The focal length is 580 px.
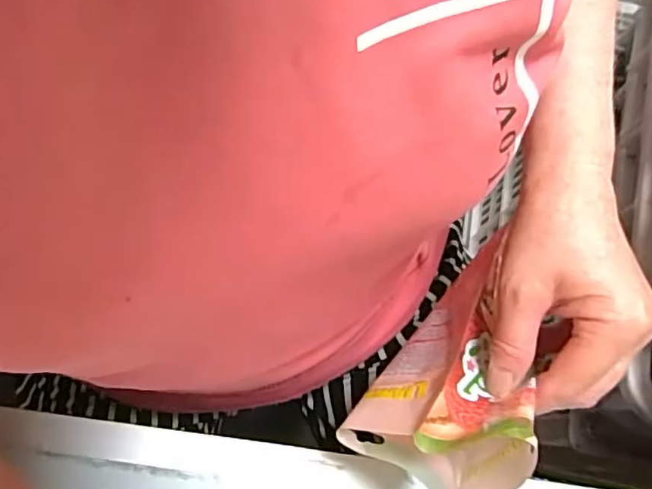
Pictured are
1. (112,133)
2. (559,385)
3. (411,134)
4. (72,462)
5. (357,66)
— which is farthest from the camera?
(72,462)

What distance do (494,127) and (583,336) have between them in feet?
0.41

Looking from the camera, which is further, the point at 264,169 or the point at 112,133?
the point at 264,169

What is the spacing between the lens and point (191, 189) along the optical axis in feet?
0.64

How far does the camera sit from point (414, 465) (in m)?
0.31

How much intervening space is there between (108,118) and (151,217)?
40mm

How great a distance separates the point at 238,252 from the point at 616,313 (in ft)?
0.60

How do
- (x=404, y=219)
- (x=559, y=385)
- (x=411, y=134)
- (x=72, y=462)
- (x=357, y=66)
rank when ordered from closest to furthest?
(x=357, y=66)
(x=411, y=134)
(x=404, y=219)
(x=559, y=385)
(x=72, y=462)

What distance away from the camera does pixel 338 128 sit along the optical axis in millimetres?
207

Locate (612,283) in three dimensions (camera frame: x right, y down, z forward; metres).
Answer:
(0.135, 0.019, 0.296)

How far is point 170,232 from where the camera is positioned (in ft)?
0.66

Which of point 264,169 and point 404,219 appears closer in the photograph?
point 264,169

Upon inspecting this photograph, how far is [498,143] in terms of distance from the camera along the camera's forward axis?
9.49 inches

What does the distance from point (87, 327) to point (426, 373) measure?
7.38 inches

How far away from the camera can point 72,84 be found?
0.511 feet

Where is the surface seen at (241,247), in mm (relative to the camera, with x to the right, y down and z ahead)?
(-34, 1, 224)

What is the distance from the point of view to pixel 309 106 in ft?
0.65

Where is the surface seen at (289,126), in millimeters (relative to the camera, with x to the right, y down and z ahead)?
(-14, -40, 198)

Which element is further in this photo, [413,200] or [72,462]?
[72,462]

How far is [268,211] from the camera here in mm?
216

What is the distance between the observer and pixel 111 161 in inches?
6.89

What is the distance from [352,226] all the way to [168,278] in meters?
0.08

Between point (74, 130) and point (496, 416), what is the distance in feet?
0.79
